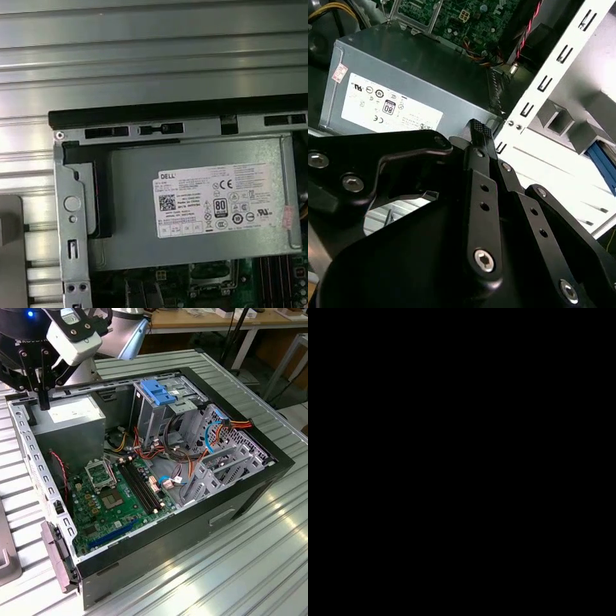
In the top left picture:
What does the grey metal power-supply box seen at (188, 201) measure across, in centimetres? A rough figure will do. Write numbers in words. -> Eight centimetres
Length of the grey metal power-supply box seen at (188, 201) (longest side), in centimetres? A rough figure will do. Write numbers in words. -> Twelve centimetres
Pick the farther one: the green motherboard seen at (221, 280) or the black computer case seen at (221, 112). -> The green motherboard
Estimate the true distance between the grey metal power-supply box seen at (188, 201) and the green motherboard seen at (221, 280). In centimetres, please. A rough figure will do. Write numbers in words. -> Seventeen centimetres
